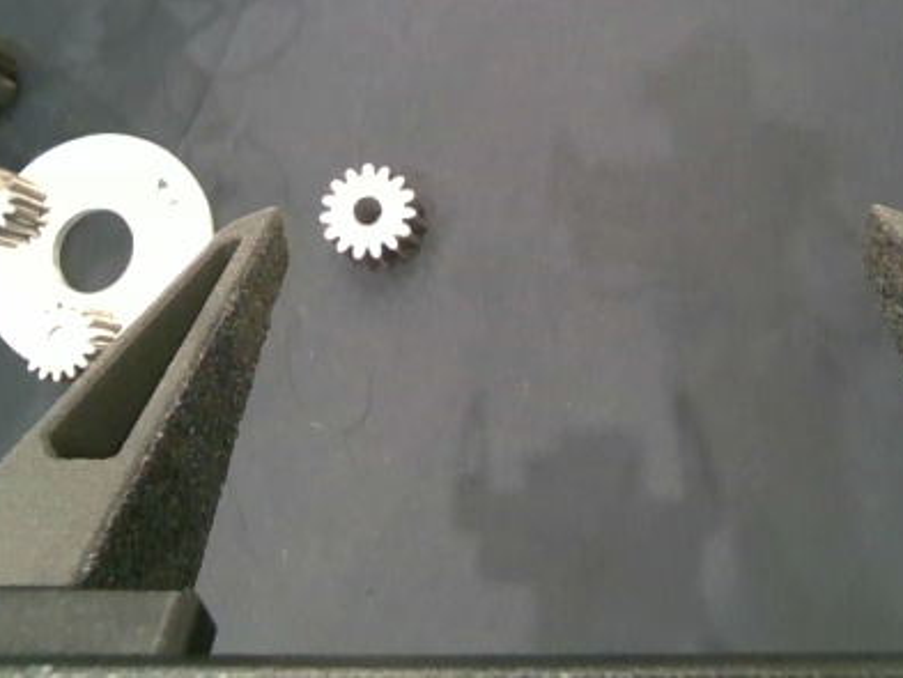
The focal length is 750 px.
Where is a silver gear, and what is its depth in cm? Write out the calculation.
Position in the image: (76, 332)
Edge pixels: (34, 371), (94, 311)
Span in pixels = sqrt((94 - 34)^2 + (371 - 311)^2) = 85 px
Real span ≈ 4.2 cm
Depth = focal length * real span / span in pixels = 750 * 4.2 / 85 = 37.1 cm
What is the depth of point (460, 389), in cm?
39.4
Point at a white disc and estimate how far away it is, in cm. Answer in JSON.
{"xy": [109, 173], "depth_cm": 42.8}
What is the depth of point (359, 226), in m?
0.39
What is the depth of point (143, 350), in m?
0.09
